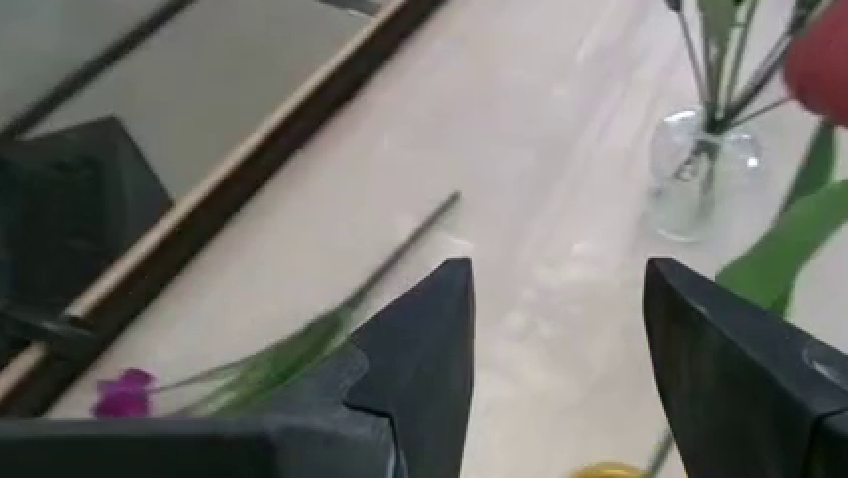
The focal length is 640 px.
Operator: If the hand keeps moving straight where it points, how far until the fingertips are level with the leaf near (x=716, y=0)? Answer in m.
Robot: 0.190 metres.
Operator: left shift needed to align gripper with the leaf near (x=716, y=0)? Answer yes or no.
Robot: No.
